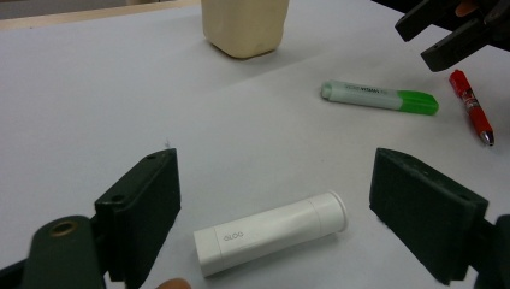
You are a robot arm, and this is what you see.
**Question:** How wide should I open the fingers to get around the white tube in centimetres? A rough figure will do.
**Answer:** Around 2 cm.

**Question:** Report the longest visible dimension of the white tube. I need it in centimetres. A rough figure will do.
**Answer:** Around 9 cm.

